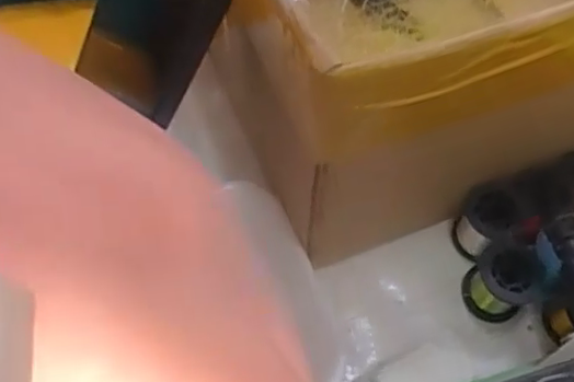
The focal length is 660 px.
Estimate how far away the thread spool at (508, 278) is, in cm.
28.6
